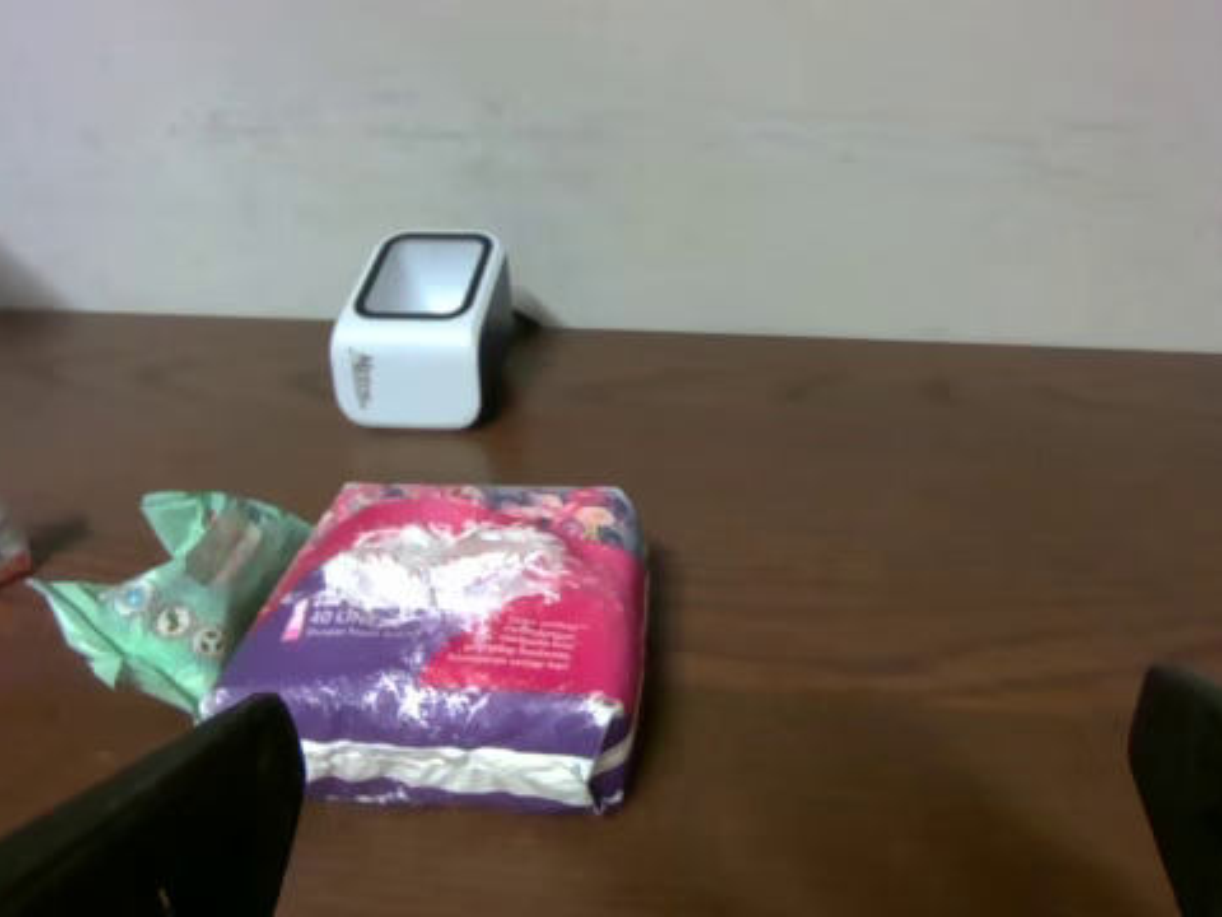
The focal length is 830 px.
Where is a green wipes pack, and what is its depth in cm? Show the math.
Position in the image: (154, 627)
Edges: (97, 673), (211, 493)
Apparent size = sqrt((211 - 97)**2 + (673 - 493)**2) = 213 px
Actual size ~ 7.9 cm
Depth = focal length * actual size / apparent size = 830 * 7.9 / 213 = 30.8 cm
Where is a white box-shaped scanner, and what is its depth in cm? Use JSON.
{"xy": [426, 322], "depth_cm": 47.0}
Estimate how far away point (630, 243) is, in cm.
58.6
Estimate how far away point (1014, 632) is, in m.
0.345
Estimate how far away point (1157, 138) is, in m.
0.513
